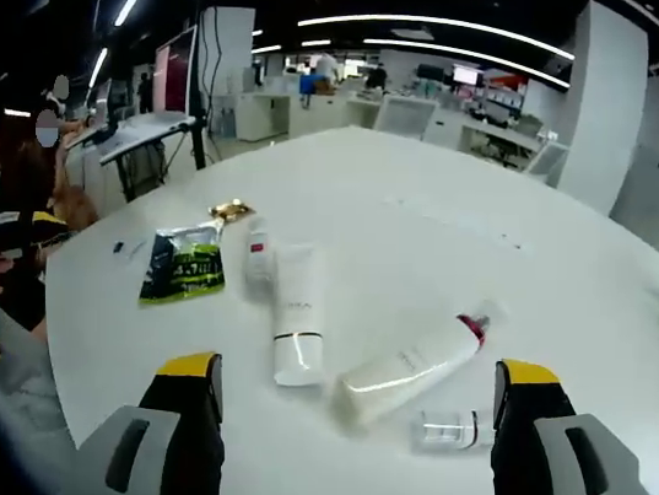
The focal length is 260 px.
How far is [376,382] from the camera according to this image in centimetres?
16.1

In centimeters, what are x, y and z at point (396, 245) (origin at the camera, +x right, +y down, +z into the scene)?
(9.5, -0.3, 35.8)

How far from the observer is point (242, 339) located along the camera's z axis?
0.229m

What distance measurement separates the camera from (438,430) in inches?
5.60

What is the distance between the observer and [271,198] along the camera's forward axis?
464 millimetres

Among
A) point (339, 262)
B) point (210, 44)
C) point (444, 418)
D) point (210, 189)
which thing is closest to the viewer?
point (444, 418)

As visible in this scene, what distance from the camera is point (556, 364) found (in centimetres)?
18.3

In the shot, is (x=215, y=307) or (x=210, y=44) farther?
(x=210, y=44)

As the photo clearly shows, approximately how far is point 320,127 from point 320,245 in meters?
2.541

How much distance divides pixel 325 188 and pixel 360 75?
16.492 feet

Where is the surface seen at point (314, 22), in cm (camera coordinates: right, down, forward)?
(-42.2, -446.9, 375.0)

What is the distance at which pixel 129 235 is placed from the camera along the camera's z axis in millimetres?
356

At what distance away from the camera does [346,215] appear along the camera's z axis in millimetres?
418

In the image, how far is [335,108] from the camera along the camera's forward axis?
2351mm

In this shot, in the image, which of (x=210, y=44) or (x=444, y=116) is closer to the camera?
(x=444, y=116)

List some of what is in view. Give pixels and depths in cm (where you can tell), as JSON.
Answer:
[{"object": "small gold packet", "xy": [231, 210], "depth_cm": 41.7}, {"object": "red label", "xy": [255, 247], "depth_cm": 29.5}, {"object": "small clear bottle", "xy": [450, 431]}, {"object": "round white table", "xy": [460, 218], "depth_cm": 43.3}, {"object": "cream pump bottle", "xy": [414, 370], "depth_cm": 16.8}, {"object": "white tube", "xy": [297, 326], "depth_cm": 21.0}]

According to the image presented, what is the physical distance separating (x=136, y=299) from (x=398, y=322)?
1.018ft

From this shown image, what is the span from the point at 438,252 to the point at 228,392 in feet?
1.027
